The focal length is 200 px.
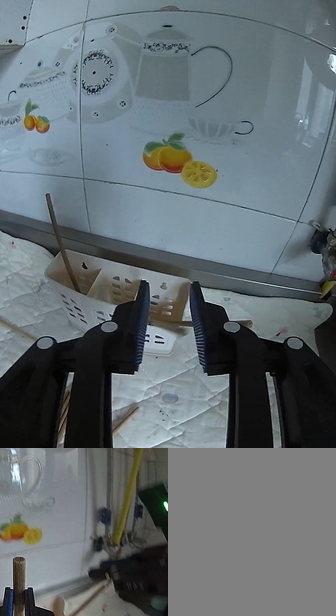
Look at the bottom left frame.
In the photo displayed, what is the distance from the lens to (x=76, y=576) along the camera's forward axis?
53.7cm

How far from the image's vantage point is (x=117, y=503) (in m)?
0.588

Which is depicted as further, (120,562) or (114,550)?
(114,550)

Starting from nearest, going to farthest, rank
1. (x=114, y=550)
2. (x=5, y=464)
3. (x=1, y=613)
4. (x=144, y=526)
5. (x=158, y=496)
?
(x=1, y=613)
(x=158, y=496)
(x=5, y=464)
(x=114, y=550)
(x=144, y=526)

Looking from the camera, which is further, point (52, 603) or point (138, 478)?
point (138, 478)

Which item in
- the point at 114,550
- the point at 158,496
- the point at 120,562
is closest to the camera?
the point at 158,496

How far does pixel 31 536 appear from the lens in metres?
0.409

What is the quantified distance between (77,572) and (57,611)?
0.164 m

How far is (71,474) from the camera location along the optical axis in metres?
0.450

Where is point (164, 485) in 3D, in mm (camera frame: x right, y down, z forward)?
(75, -41, 165)

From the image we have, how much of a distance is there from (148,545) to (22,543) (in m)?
0.517

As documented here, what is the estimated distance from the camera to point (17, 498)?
0.368m

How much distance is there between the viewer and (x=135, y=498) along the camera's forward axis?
0.594m

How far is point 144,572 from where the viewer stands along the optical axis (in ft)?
0.650

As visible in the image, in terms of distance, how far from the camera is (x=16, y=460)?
34.9 cm

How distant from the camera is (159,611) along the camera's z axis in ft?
1.986

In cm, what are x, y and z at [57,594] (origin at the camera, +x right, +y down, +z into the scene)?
(-6.1, 15.7, 47.4)

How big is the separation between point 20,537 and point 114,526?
309mm

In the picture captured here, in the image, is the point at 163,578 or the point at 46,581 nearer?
the point at 163,578

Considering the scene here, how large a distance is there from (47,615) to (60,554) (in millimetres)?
388

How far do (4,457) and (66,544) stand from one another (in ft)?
0.833

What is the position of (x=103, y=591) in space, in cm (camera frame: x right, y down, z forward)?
(6.8, 18.0, 58.9)

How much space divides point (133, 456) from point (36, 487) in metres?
0.383
